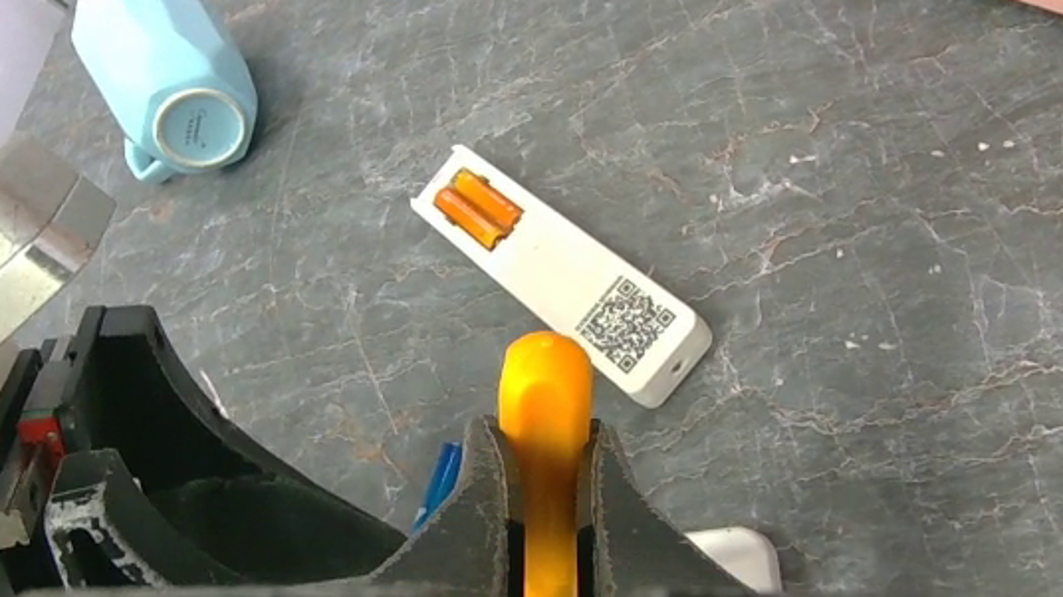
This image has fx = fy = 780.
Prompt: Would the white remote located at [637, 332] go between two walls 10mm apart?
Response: nope

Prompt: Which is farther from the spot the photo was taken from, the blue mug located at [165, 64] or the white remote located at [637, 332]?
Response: the blue mug

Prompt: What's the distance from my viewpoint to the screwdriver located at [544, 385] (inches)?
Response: 4.9in

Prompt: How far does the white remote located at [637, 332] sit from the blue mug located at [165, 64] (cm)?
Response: 30.2cm

